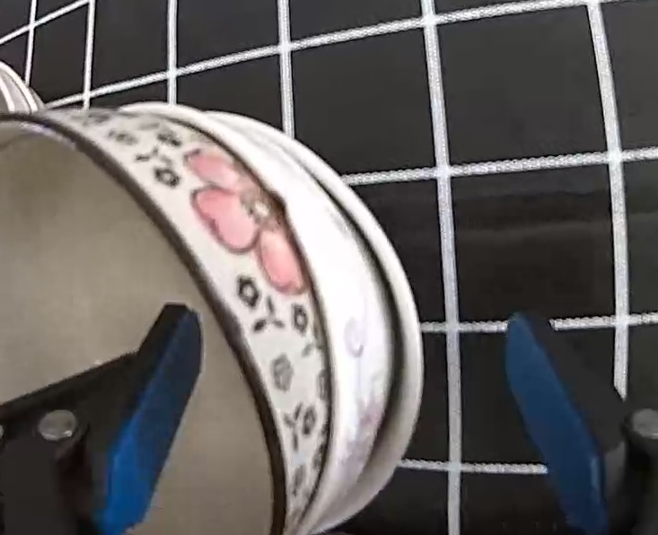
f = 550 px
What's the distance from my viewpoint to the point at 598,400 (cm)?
8.0 centimetres
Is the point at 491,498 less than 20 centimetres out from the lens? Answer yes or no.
yes
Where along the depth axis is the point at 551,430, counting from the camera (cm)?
8.8 centimetres
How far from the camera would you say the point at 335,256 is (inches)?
3.8 inches
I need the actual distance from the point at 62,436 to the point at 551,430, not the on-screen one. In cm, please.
8.0 centimetres
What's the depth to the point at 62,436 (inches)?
3.0 inches
